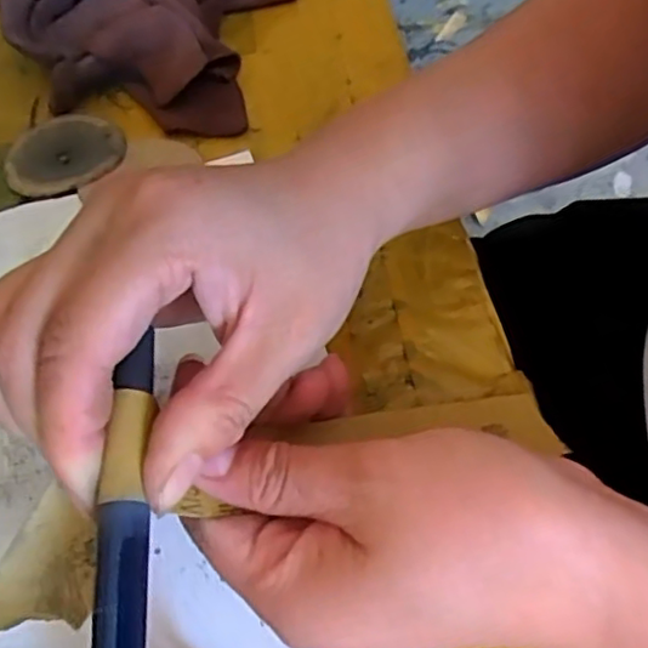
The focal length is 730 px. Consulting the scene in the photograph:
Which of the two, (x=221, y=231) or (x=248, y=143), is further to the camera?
(x=248, y=143)

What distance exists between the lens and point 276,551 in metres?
0.194

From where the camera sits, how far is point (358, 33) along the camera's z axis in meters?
0.401

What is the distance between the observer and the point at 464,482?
0.589 ft

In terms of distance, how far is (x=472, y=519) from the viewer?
17.6 centimetres

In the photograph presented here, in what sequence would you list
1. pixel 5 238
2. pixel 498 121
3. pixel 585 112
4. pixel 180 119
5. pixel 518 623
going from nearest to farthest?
pixel 518 623, pixel 498 121, pixel 585 112, pixel 5 238, pixel 180 119

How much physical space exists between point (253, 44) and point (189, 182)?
25.0 centimetres

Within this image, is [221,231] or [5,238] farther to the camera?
[5,238]

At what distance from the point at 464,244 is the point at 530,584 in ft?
0.597

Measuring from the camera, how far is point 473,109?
0.848ft

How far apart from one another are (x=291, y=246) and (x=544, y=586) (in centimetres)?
10.4

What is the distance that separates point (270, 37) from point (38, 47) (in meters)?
0.125

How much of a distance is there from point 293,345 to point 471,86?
138 millimetres

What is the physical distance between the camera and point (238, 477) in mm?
199

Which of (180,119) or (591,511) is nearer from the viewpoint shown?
(591,511)

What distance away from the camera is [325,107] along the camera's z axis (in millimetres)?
377

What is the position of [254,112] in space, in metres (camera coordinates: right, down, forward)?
(-0.036, -0.109, 0.370)

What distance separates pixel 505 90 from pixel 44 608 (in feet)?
0.752

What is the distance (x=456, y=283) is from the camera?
31.8 cm

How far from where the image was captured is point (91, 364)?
172mm

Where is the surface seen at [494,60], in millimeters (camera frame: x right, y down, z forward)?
(68, -105, 289)

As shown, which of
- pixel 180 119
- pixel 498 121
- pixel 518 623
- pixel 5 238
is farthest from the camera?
pixel 180 119

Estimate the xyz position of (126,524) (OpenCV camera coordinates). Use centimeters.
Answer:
(-4.7, 4.8, 17.4)
